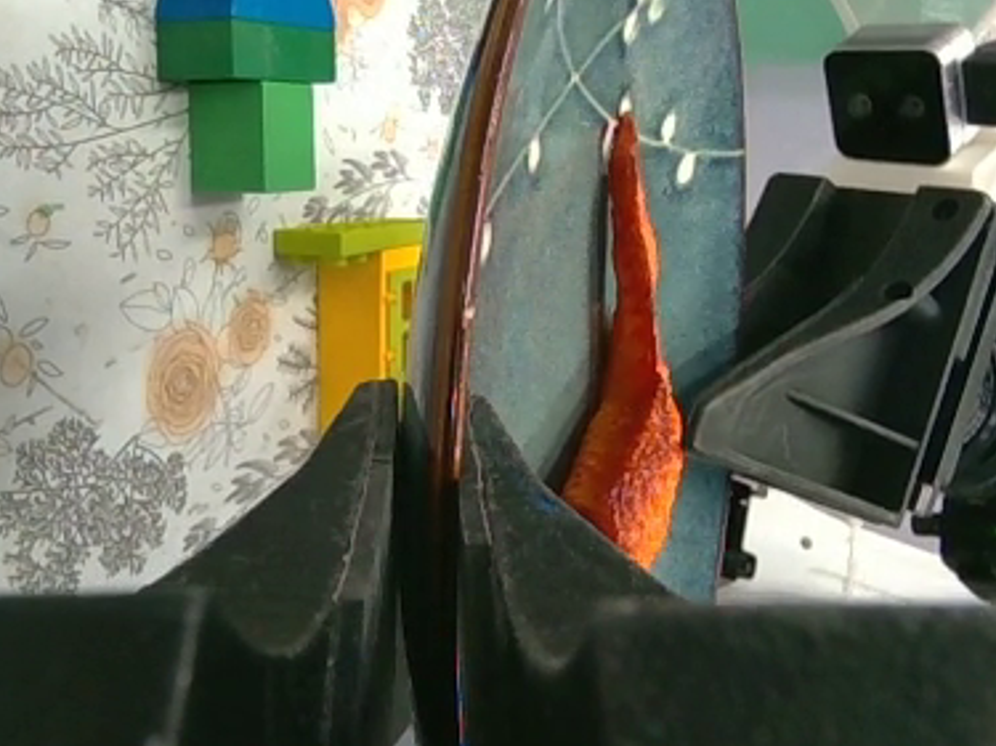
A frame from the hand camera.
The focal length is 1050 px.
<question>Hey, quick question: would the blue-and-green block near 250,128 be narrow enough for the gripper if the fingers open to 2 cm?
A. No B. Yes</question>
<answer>A.</answer>
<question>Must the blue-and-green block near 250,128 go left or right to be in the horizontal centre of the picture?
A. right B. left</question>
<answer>A.</answer>
